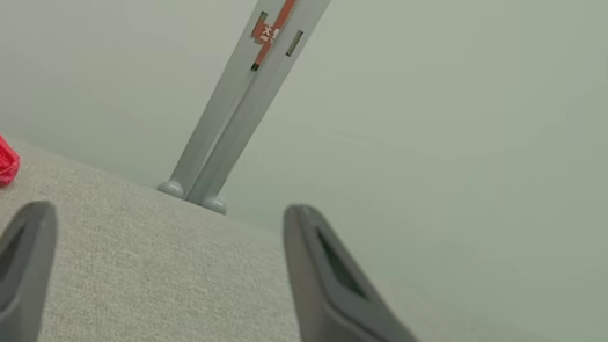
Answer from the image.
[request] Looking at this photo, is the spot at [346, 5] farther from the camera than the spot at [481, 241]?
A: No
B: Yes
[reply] A
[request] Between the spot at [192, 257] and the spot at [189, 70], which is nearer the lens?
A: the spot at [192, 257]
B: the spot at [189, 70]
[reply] A
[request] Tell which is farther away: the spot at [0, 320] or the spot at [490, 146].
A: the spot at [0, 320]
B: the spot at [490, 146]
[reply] B
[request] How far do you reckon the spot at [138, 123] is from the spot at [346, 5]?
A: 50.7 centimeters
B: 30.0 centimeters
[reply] B
